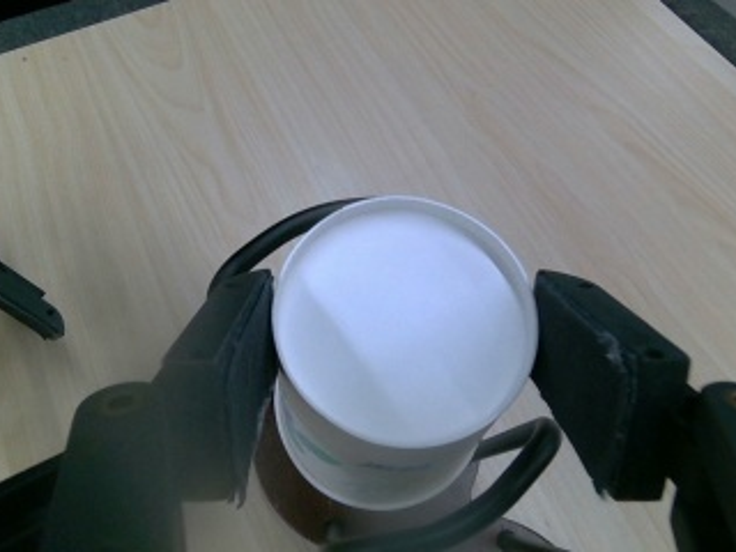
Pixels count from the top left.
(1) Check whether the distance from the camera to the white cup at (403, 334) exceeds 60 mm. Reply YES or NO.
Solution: YES
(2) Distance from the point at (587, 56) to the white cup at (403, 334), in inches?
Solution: About 13.6 in
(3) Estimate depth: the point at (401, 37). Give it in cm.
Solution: About 35.6 cm
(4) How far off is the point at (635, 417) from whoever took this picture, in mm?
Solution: About 71 mm
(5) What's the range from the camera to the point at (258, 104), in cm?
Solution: About 32.7 cm
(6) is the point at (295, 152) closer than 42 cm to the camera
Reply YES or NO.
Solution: YES
